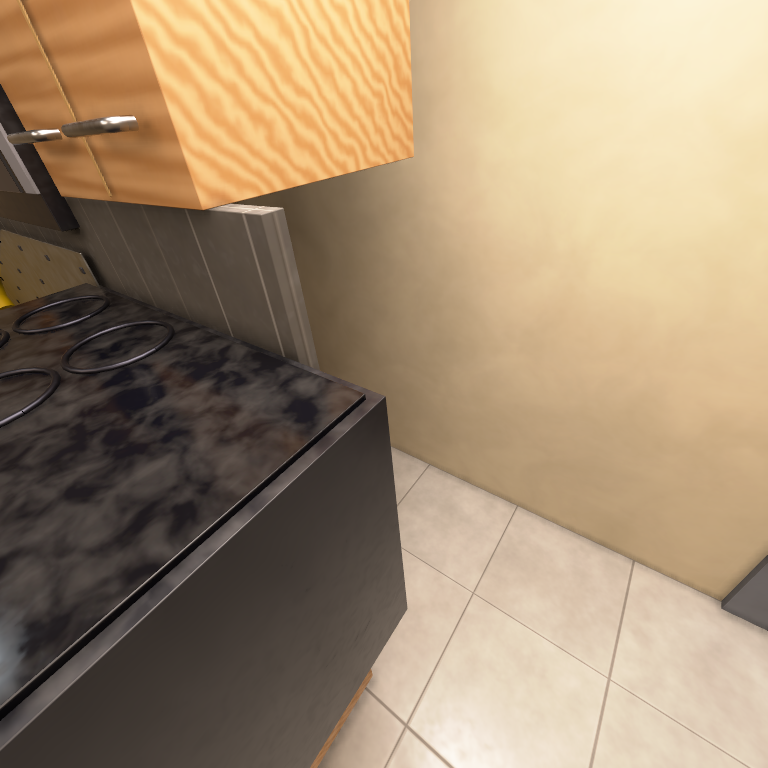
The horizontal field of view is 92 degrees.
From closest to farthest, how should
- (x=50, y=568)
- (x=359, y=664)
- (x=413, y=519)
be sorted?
(x=50, y=568), (x=359, y=664), (x=413, y=519)

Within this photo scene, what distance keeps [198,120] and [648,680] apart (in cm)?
227.9

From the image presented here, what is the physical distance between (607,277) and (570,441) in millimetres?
789

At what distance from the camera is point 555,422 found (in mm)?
1739

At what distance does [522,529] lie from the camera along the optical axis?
2075 millimetres

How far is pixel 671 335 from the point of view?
4.181 feet

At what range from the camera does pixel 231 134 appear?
1.767 ft

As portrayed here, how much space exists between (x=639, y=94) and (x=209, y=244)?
3.986 feet

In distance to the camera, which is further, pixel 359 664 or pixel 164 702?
pixel 359 664

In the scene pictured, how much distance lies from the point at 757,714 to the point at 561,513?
93.6 cm

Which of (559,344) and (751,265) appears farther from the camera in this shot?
(559,344)

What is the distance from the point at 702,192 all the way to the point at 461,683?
194.7cm

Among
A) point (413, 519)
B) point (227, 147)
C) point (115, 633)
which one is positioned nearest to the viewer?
point (115, 633)

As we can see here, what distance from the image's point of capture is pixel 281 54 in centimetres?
56.3

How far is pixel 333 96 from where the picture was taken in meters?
0.659

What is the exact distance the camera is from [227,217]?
1.735 feet

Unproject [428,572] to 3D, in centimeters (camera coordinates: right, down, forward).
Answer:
(23.1, 98.0, 192.7)

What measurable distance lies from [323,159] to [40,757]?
0.814 meters

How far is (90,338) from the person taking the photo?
28.66 inches

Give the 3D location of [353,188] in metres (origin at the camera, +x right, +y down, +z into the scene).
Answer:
(-0.142, -0.911, 1.727)

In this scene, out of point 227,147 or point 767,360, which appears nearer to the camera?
point 227,147

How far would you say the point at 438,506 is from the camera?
88.16 inches

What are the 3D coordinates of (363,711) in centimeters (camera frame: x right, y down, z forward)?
(-8.3, 132.7, 150.1)
